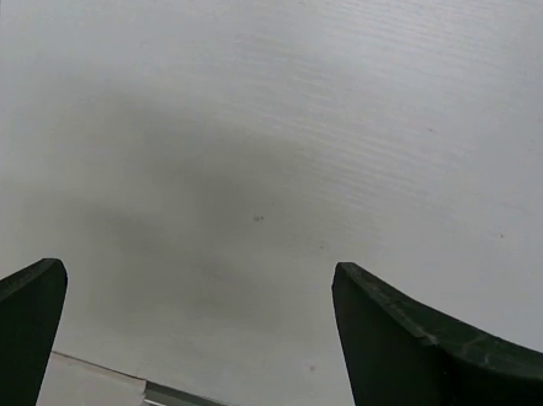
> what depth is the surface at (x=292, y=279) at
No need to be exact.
28 cm
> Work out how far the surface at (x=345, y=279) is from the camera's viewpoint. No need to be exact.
14 cm
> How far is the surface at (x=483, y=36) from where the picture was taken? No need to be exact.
23 cm
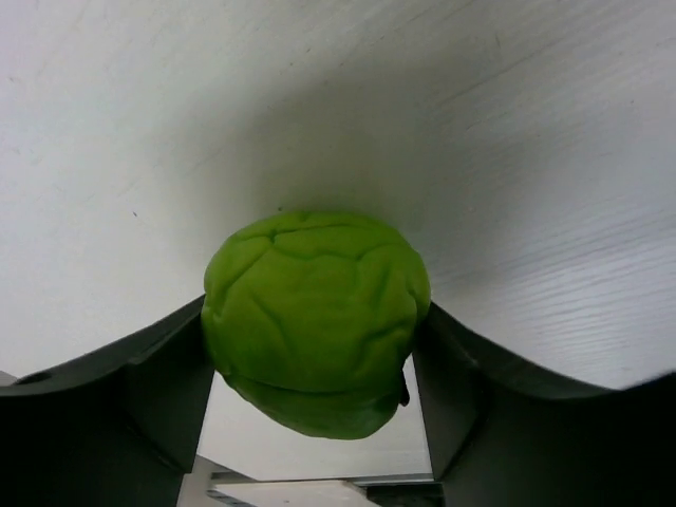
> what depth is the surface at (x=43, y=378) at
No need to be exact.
7 cm
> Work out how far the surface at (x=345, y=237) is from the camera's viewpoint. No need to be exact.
11 cm
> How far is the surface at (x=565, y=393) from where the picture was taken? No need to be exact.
6 cm
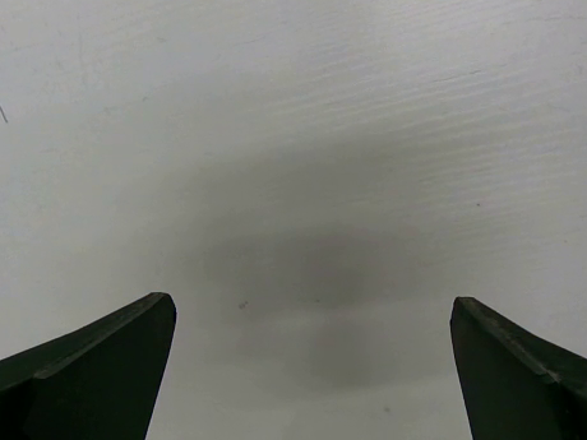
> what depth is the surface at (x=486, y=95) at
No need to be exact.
21 cm
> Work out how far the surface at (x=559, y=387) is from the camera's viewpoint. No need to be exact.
8 cm
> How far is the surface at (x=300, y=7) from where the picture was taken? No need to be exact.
20 cm
